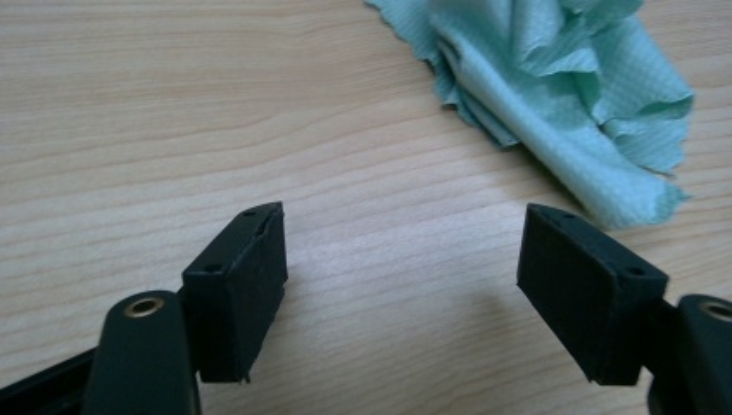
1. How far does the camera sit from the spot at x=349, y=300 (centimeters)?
roughly 10.8cm
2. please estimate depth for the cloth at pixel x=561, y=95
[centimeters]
roughly 14.4cm
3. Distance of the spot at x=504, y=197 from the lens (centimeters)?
roughly 12.9cm
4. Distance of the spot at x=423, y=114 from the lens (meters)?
roughly 0.147m
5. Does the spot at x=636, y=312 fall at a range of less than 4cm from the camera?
no
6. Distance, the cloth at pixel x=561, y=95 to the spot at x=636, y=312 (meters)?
roughly 0.105m
